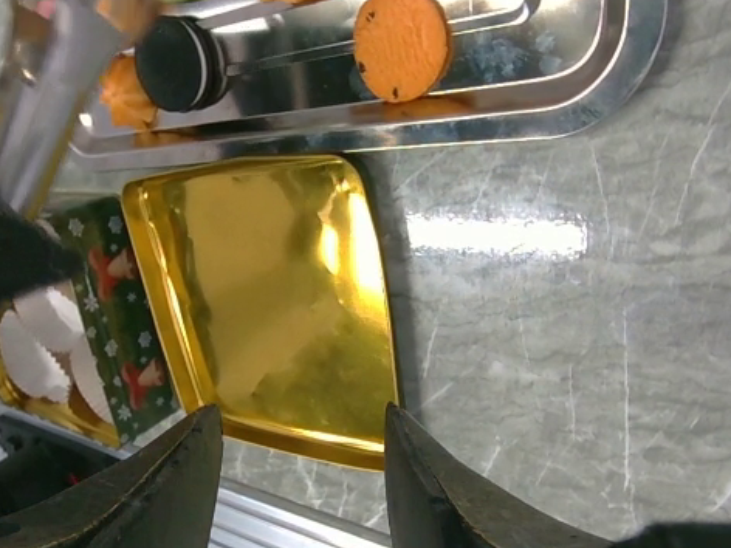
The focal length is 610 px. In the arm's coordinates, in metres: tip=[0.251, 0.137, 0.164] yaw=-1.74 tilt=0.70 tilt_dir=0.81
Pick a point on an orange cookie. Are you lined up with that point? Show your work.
Orange cookie: at (400, 23)
Going straight down, the gripper lands at: (521, 245)
Offset right in the picture ~ -0.058 m
Offset up in the picture ~ 0.083 m
Picture right, in the arm's axes = (cos(yaw), sin(yaw)) = (cos(-1.74), sin(-1.74)) = (-0.168, -0.986)
Picture up, in the arm's axes = (-sin(yaw), cos(yaw)) = (0.986, -0.168)
Move = offset right * picture right + offset up * picture up = -0.058 * (-0.168, -0.986) + 0.083 * (0.986, -0.168) = (0.092, 0.043) m
New position = tip + move = (0.251, 0.137) + (0.092, 0.043) = (0.343, 0.180) m
Distance to move = sqrt(0.092**2 + 0.043**2) = 0.102 m
Lined up (within 0.02 m)? 0.102 >= 0.02, so no
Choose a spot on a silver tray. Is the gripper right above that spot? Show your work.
Silver tray: at (552, 50)
Going straight down, the gripper lands at: (521, 245)
Offset right in the picture ~ 0.001 m
Offset up in the picture ~ 0.075 m
Picture right, in the arm's axes = (cos(yaw), sin(yaw)) = (cos(-1.74), sin(-1.74)) = (-0.168, -0.986)
Picture up, in the arm's axes = (-sin(yaw), cos(yaw)) = (0.986, -0.168)
Move = offset right * picture right + offset up * picture up = 0.001 * (-0.168, -0.986) + 0.075 * (0.986, -0.168) = (0.074, -0.014) m
New position = tip + move = (0.251, 0.137) + (0.074, -0.014) = (0.325, 0.123) m
Distance to move = sqrt(0.074**2 + (-0.014)**2) = 0.075 m
Lined up (within 0.02 m)? 0.075 >= 0.02, so no
